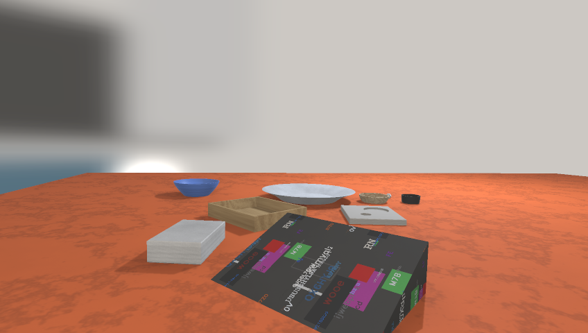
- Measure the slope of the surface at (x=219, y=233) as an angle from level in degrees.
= 90
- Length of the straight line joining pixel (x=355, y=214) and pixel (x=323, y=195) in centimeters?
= 19.6
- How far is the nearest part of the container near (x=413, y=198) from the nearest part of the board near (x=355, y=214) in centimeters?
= 9.2
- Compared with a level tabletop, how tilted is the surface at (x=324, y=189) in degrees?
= 23
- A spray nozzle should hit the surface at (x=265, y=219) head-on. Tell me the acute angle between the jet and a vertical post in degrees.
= 90
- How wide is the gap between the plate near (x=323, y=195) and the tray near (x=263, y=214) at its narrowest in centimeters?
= 3.8
